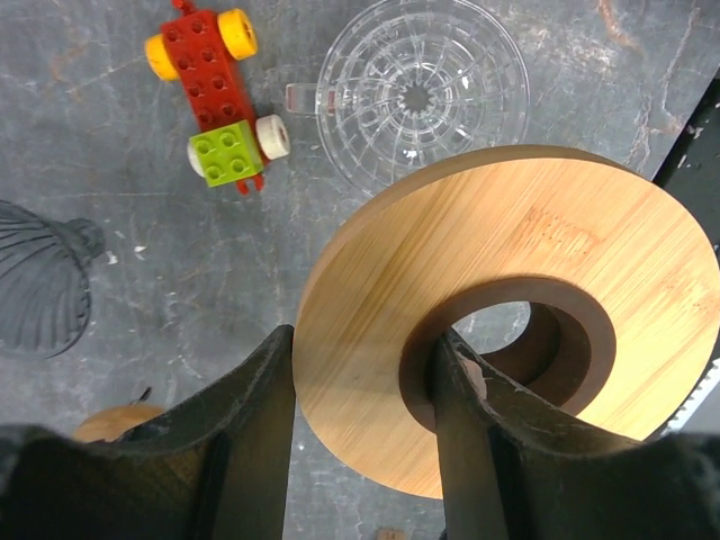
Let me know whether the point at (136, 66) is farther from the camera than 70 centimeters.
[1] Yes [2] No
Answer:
[2]
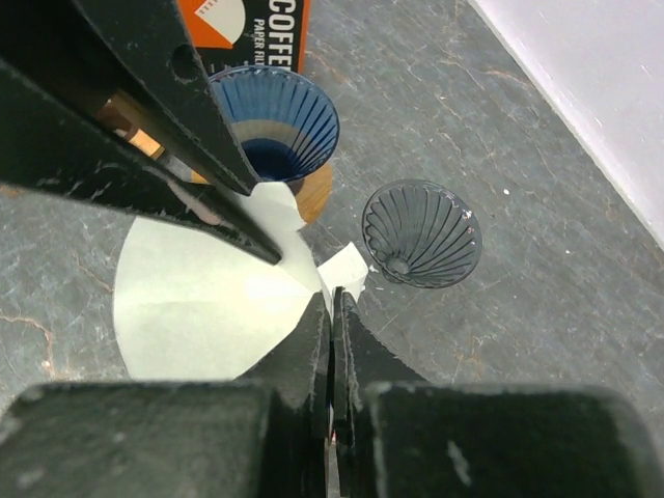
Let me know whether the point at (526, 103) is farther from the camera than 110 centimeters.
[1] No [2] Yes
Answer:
[1]
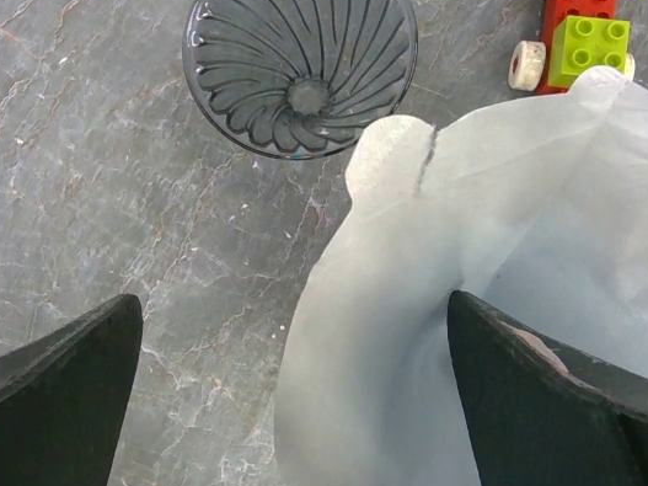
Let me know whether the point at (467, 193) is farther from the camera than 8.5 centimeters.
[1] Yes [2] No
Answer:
[1]
